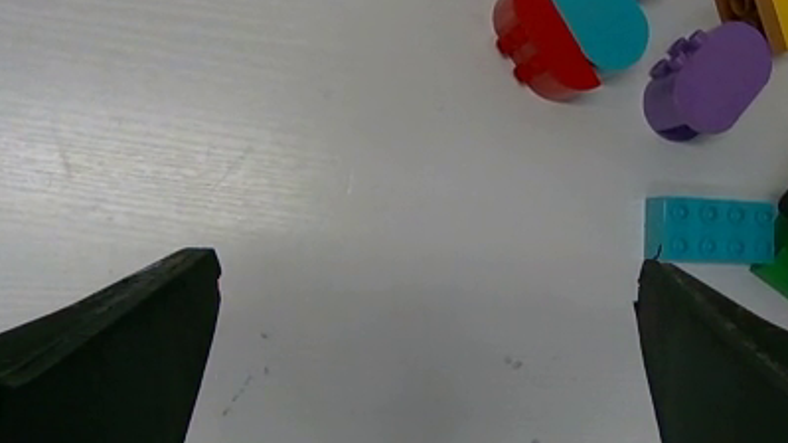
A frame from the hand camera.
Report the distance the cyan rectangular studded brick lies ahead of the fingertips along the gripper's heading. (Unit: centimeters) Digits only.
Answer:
14.5
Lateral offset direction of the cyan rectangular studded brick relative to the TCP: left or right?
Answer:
right
